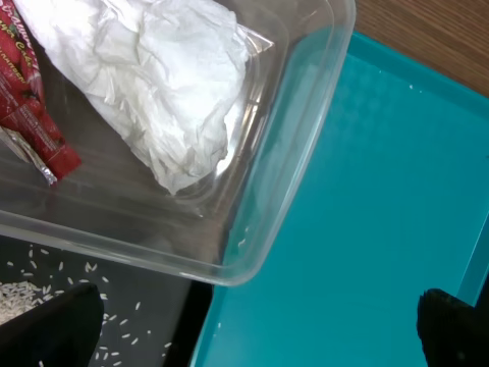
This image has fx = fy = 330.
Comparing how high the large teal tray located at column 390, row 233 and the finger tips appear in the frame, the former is higher.
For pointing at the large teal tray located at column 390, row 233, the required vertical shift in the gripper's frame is down.
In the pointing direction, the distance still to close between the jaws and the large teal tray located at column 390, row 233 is 21.5 centimetres.
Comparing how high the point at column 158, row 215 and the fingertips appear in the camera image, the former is higher.
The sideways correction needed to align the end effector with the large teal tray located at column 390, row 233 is 13.4 centimetres to the right.
